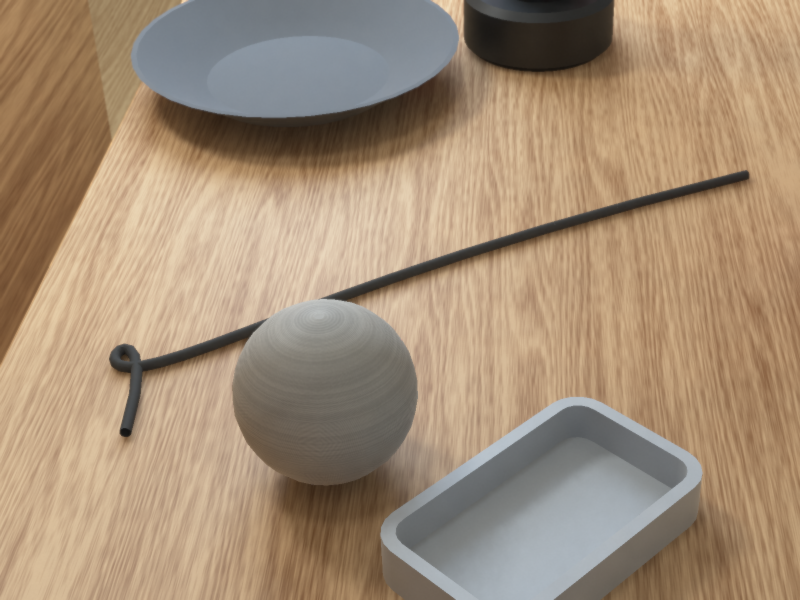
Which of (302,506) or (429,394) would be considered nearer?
(302,506)

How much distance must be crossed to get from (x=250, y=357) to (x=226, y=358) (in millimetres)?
93

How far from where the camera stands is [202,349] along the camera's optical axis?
588 millimetres

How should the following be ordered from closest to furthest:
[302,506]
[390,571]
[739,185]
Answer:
[390,571]
[302,506]
[739,185]

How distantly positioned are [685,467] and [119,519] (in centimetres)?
20.2

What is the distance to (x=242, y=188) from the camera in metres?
0.700

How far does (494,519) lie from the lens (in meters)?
0.501

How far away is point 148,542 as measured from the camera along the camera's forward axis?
1.646 feet

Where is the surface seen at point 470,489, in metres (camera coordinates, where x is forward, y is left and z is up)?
(0.503, -0.025, -0.067)

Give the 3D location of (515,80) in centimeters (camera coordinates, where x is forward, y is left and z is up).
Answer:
(78.6, -6.4, 12.1)

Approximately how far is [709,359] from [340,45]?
13.33 inches

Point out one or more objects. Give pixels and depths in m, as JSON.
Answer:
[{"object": "tray", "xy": [545, 511], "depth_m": 0.503}]

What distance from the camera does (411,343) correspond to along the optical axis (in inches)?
23.30

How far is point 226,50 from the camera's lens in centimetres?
81.8

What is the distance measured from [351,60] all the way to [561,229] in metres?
0.206

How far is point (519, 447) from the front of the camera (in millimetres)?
514

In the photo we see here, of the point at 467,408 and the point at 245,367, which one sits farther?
the point at 467,408

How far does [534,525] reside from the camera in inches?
19.59
